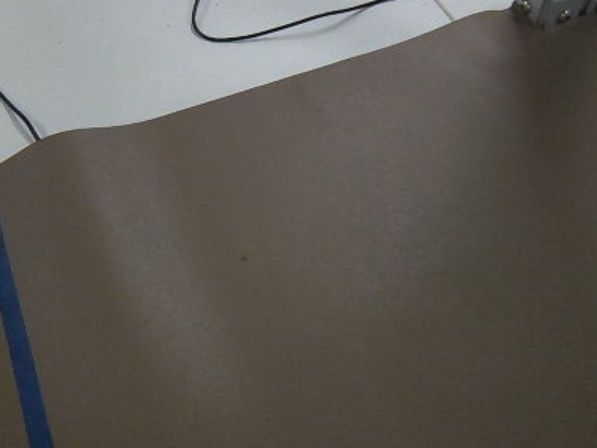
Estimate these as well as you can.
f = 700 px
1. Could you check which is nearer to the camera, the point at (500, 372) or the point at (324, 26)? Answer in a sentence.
The point at (500, 372) is closer.
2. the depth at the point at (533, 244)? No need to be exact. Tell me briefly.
Close to 376 mm.
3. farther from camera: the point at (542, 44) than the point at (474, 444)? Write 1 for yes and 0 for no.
1
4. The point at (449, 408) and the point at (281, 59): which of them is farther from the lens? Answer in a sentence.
The point at (281, 59), it's more distant.
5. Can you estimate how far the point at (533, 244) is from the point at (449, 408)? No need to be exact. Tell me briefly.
About 106 mm.
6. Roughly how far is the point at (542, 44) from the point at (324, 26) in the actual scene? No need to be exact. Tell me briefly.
Estimated: 229 mm.
